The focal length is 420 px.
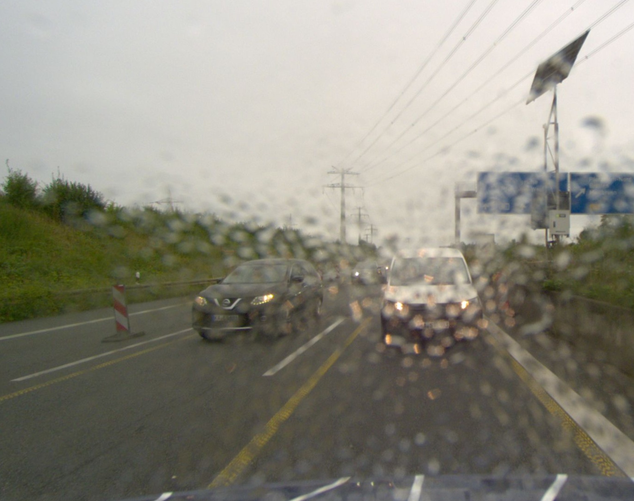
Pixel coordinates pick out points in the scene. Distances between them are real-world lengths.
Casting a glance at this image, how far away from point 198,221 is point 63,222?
19.2m

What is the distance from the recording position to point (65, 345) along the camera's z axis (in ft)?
35.7

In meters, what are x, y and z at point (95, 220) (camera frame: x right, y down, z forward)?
(-14.78, -2.04, 34.74)

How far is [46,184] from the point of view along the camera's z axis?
35.0 m

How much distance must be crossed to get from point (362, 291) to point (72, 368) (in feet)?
51.0

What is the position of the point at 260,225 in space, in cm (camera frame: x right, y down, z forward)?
(-741, -379, 6851)

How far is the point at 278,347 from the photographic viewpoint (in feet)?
28.9

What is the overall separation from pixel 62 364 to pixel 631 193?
45.7m

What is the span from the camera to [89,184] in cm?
3433

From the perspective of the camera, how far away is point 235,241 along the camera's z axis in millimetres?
51983

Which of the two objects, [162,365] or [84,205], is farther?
[84,205]

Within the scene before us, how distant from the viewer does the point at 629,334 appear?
4.58 meters

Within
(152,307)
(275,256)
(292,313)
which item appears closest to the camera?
(292,313)

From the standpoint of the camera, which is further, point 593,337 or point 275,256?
point 275,256

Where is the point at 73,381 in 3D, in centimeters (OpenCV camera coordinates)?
(-344, 196, 733)

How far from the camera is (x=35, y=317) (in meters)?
16.3

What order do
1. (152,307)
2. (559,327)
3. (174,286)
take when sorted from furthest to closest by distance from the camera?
(174,286) > (152,307) > (559,327)

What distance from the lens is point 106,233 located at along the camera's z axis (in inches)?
1294

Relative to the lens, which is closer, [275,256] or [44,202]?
[44,202]

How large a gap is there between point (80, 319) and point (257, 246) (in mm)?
38175

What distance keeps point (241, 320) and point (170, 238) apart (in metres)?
35.3

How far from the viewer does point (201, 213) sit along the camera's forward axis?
52775 mm

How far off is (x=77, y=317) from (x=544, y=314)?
50.0 feet
